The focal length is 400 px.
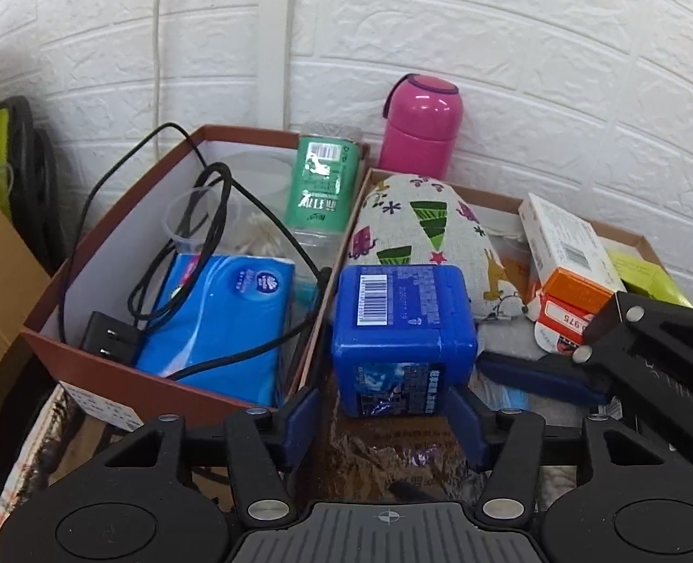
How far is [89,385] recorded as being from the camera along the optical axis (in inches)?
8.20

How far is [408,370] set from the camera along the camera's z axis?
0.503 ft

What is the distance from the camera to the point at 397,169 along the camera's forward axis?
1.122 ft

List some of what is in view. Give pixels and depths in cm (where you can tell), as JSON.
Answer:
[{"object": "tray", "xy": [632, 241], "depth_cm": 29.6}, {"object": "blue tin", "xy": [403, 339], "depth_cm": 15.0}, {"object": "pink flask", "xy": [423, 125], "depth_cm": 30.8}, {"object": "box", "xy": [118, 357]}]

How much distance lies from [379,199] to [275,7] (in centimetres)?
22.7

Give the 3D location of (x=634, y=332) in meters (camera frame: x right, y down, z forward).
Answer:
(0.107, 0.018, 0.120)

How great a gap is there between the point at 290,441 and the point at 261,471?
23 millimetres

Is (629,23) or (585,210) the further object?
(585,210)

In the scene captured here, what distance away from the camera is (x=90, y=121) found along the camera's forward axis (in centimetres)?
41.8

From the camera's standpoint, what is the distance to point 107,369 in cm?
18.3

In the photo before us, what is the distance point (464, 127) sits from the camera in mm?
362

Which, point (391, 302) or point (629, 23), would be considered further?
point (629, 23)

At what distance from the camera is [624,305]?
0.132 metres

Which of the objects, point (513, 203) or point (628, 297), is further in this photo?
point (513, 203)

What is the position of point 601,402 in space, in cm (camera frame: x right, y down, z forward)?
(9.1, 4.3, 11.8)

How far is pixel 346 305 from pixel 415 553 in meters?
0.122

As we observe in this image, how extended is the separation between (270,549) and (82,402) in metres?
0.267

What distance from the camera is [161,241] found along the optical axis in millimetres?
338
